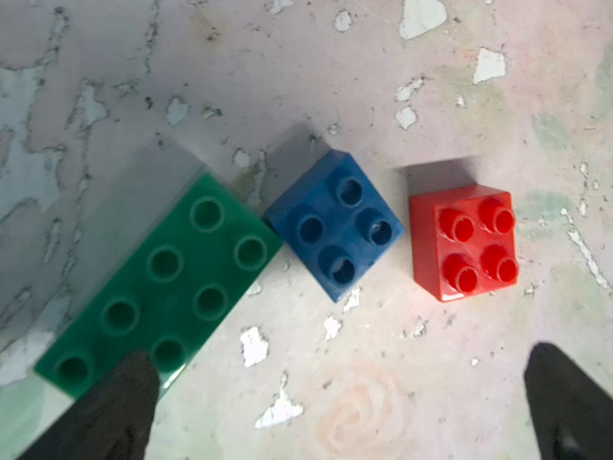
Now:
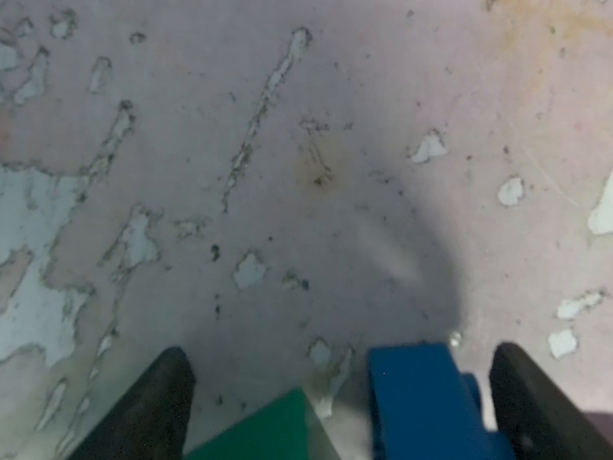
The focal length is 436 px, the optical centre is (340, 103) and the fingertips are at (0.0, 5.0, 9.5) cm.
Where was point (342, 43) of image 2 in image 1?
out of view
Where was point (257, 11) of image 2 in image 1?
out of view
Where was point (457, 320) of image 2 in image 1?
[331, 116]
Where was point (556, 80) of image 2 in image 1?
out of view
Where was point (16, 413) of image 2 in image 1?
[25, 253]
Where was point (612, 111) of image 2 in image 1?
out of view
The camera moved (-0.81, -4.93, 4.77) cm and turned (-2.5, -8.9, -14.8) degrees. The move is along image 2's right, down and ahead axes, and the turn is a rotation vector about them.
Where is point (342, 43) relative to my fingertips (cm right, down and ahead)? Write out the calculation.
In image 1: out of view, so can't triangulate
Estimated depth ≈ 9.4 cm
Right of the camera = (x - centre x) · depth / focal length = (342 - 340) · 9.4 / 436 = 0.0 cm
Down from the camera = (y - centre y) · depth / focal length = (43 - 103) · 9.4 / 436 = -1.3 cm
Offset = (right, down, depth) - fingertips = (0.0, -1.3, 9.4) - (0.0, 5.0, 9.5) = (0.0, -6.3, -0.1) cm
Is that point where the fingertips would close? no
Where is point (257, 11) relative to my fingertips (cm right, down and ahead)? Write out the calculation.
In image 1: out of view, so can't triangulate
Estimated depth ≈ 9.1 cm
Right of the camera = (x - centre x) · depth / focal length = (257 - 340) · 9.1 / 436 = -1.7 cm
Down from the camera = (y - centre y) · depth / focal length = (11 - 103) · 9.1 / 436 = -1.9 cm
Offset = (right, down, depth) - fingertips = (-1.7, -1.9, 9.1) - (0.0, 5.0, 9.5) = (-1.7, -6.9, -0.4) cm
Is that point where the fingertips would close? no
